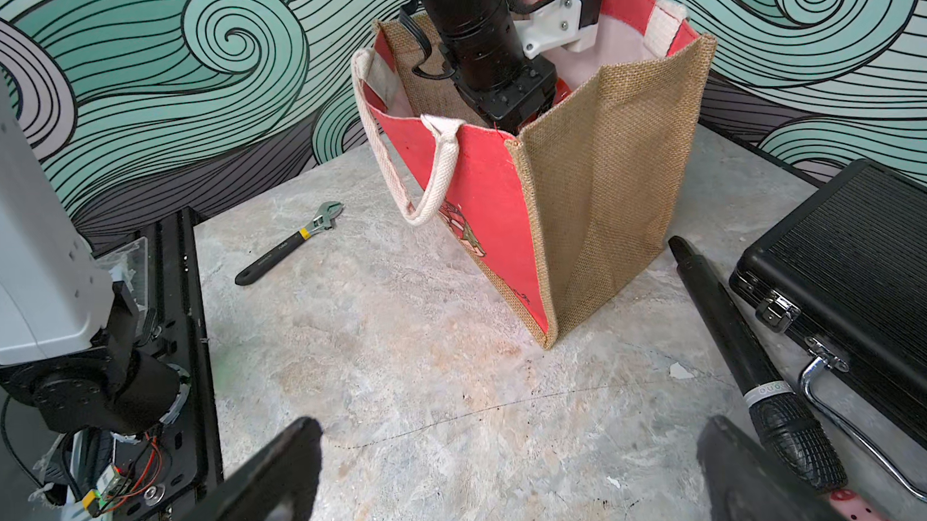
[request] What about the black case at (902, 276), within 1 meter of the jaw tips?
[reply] Yes
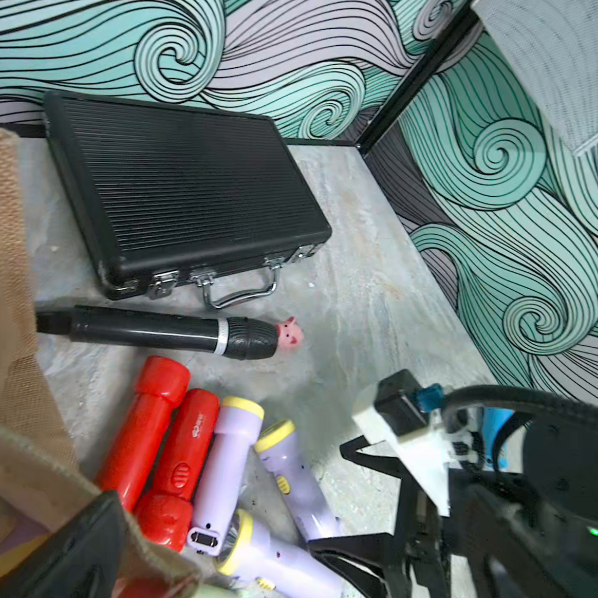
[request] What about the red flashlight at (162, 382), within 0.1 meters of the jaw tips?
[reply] No
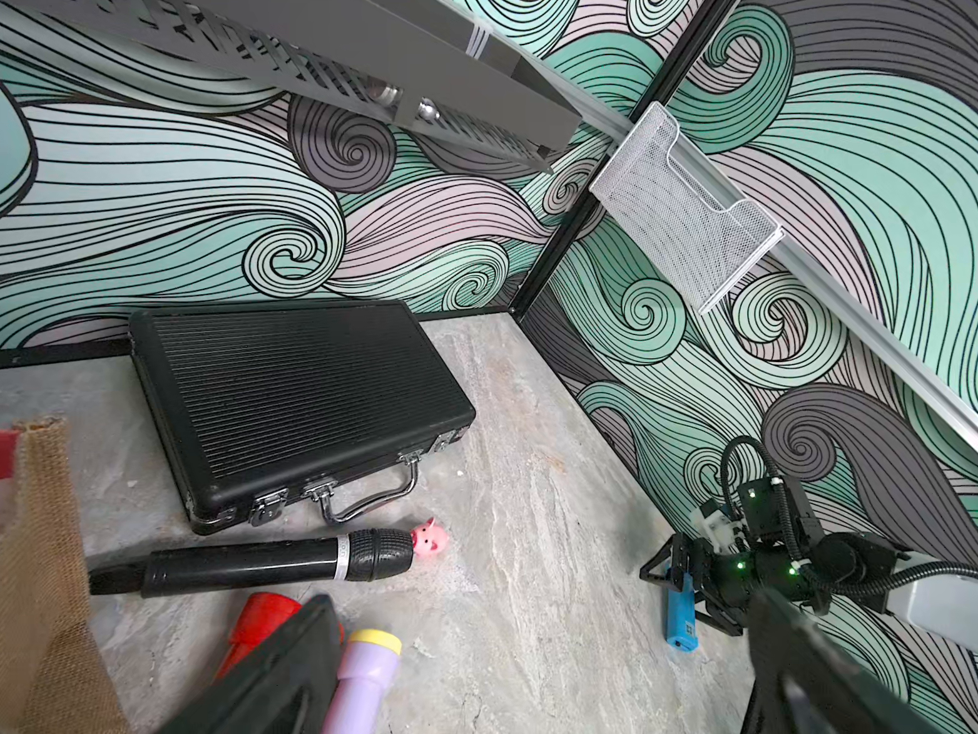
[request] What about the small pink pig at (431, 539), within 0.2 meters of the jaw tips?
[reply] No
